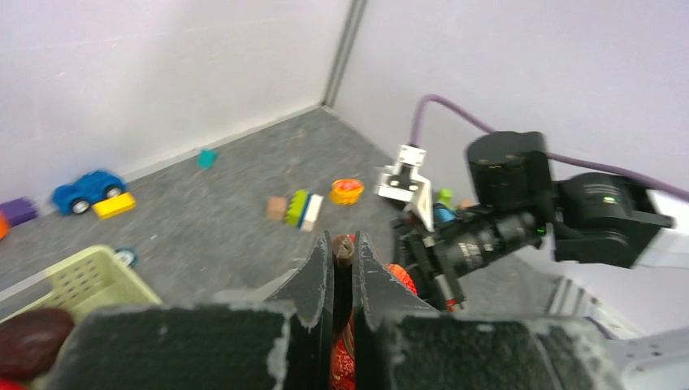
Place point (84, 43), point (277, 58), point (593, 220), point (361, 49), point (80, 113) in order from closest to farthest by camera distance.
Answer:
point (593, 220), point (84, 43), point (80, 113), point (277, 58), point (361, 49)

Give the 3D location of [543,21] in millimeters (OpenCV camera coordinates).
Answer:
(335, -303, 604)

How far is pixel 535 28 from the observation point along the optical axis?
0.615 metres

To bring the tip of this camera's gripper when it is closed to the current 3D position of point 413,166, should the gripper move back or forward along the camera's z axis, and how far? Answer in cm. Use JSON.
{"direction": "forward", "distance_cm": 17.0}

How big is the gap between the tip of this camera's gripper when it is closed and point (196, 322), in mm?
117

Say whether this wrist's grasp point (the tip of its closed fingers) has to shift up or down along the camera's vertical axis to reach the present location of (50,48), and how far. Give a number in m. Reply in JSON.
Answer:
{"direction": "up", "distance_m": 0.199}

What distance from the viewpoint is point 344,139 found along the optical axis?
870 mm

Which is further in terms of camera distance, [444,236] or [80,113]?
[80,113]

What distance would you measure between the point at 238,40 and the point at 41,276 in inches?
18.21

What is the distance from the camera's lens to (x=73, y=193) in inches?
20.89

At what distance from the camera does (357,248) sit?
12.1 centimetres

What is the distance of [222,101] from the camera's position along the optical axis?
0.692 metres

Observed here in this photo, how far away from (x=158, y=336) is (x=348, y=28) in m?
0.894

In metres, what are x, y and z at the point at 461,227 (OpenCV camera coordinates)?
(0.109, 0.030, 0.342)

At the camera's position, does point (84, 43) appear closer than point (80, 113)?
Yes

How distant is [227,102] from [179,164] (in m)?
0.153

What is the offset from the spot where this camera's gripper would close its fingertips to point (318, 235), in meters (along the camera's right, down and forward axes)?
(-0.057, 0.054, 0.501)

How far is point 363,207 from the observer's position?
0.733m

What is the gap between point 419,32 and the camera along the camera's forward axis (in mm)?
746

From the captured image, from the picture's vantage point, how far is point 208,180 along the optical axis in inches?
25.94

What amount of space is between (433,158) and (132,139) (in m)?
0.629

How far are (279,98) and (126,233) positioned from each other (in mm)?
442

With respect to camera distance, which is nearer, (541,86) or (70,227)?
(70,227)

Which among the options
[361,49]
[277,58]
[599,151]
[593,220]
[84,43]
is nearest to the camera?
[593,220]

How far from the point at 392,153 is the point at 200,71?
498 millimetres

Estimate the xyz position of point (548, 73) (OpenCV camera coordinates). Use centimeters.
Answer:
(35.9, -22.2, 63.2)

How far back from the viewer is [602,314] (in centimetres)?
73.0
